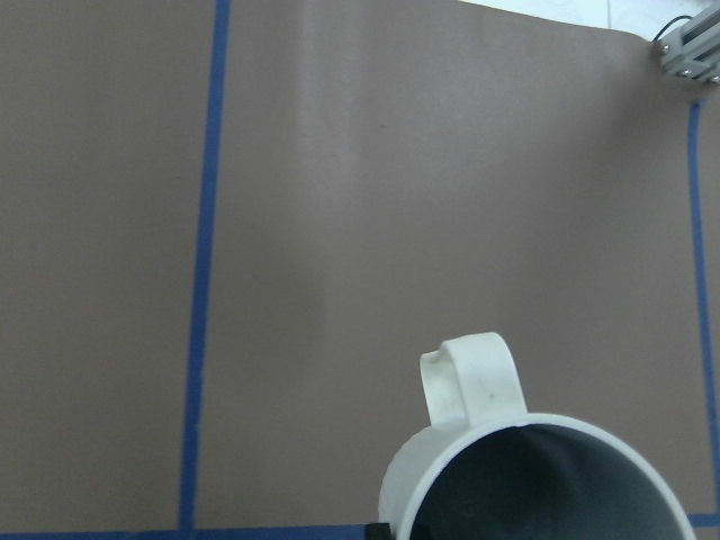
From where the picture was taken, point (703, 297) is about 0.432m away.
For point (17, 171) versus point (554, 429), closer to the camera is point (554, 429).
Looking through the camera, point (57, 276) is about 0.323m away.
